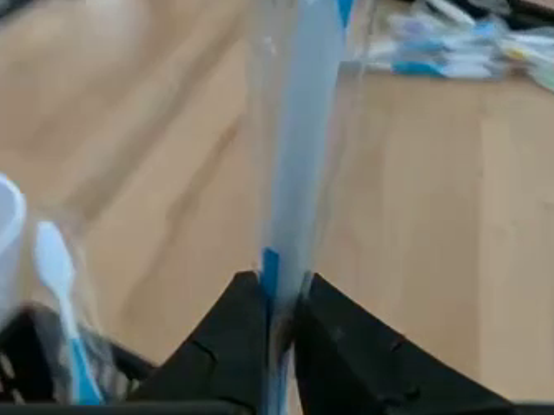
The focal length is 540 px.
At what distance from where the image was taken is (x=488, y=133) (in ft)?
1.60

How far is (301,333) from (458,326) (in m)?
0.26

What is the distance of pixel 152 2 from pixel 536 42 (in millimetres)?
406

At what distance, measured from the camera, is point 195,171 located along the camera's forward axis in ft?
1.20

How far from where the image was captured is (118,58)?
17.33 inches

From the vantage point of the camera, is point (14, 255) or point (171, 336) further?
point (171, 336)

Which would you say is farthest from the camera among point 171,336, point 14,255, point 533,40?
point 533,40

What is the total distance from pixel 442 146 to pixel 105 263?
0.29 metres

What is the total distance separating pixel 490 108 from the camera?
519mm

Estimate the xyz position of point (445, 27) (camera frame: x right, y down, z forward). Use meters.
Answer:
(0.182, -0.197, 0.602)

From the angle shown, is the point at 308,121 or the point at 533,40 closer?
the point at 308,121

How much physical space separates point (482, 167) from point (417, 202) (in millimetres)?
86

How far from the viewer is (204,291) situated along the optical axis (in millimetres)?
297

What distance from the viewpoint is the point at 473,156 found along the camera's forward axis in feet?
1.50

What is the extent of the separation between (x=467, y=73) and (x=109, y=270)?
1.355ft

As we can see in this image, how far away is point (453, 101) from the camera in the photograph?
512 mm

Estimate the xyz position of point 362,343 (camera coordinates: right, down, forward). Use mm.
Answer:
(11, 18, 75)

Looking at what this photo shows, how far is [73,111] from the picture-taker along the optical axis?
0.38 meters

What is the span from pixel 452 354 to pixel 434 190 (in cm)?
13.9

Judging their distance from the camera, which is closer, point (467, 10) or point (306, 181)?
point (306, 181)

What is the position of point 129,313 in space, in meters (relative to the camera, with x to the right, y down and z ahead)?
(-0.078, 0.056, 0.276)

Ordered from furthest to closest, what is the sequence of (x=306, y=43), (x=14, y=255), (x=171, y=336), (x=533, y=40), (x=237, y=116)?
(x=533, y=40), (x=237, y=116), (x=171, y=336), (x=14, y=255), (x=306, y=43)

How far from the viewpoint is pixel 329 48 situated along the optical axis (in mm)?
88
